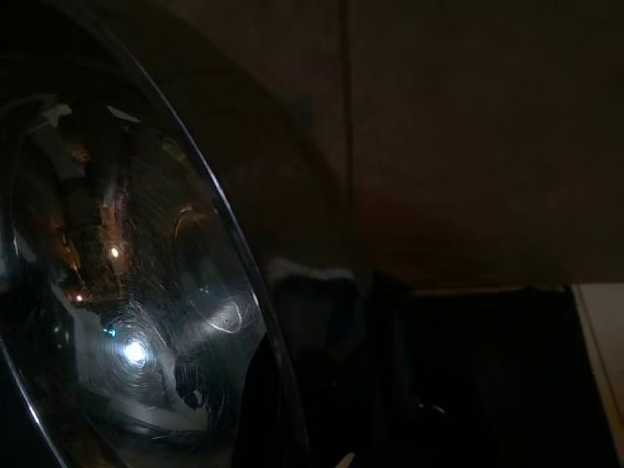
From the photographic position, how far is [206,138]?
0.060 m

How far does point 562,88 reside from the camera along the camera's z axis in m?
0.229

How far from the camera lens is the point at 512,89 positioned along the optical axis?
23.2 cm

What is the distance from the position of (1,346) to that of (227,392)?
0.096 m

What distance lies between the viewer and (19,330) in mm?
160

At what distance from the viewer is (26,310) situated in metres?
0.161

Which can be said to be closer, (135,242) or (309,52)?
(135,242)

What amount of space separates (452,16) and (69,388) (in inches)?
9.80

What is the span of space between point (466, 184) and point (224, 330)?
245 millimetres

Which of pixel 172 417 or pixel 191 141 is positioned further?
pixel 172 417

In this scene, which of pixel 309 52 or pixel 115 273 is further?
pixel 309 52

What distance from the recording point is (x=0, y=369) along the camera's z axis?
0.157 metres

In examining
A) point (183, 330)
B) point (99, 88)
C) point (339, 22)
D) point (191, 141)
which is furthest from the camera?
point (339, 22)

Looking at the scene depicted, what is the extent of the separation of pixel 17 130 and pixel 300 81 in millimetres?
148

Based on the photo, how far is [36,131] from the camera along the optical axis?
5.07 inches

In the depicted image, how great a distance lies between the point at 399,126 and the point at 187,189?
0.591 feet

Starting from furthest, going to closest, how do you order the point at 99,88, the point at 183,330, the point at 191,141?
the point at 183,330, the point at 99,88, the point at 191,141

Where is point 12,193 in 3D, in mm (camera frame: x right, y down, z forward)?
(-112, -12, 146)

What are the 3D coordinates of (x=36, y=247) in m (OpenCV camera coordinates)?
(-0.110, 0.008, 0.157)

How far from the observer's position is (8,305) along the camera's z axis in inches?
6.21

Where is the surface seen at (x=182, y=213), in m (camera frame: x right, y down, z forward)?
(-0.041, -0.004, 0.124)

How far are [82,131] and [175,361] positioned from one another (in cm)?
8.9

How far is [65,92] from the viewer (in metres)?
0.114
